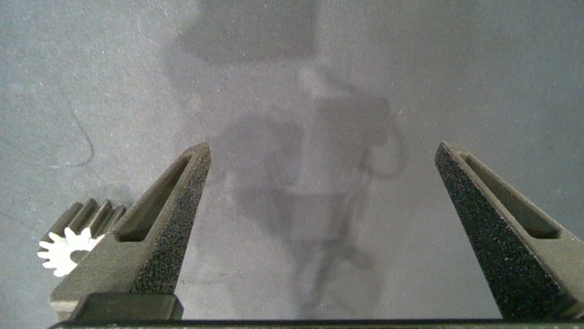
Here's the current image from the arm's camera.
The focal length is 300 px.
- How far is the point at column 482, row 259 from where the picture was taken (mm)?
- roughly 94mm
- How far into the scene is the point at column 370, row 66, counting from the camera (mm)?
- roughly 180mm
- How far from the camera would you say the point at column 78, row 105 is (mm)?
- roughly 170mm
- How far are the point at column 399, row 23 and the point at column 255, row 143 from each other (mm)?
- roughly 113mm
- What margin of depth does the point at column 255, row 143 have over the point at column 399, row 23 (mm)?
- roughly 26mm
- Find the distance between the point at column 370, row 66 and the point at column 150, row 194. (Unit: mm)
- roughly 144mm
- Estimate how far from the lens the point at column 553, row 106 is. (Unit: mm)
- roughly 211mm
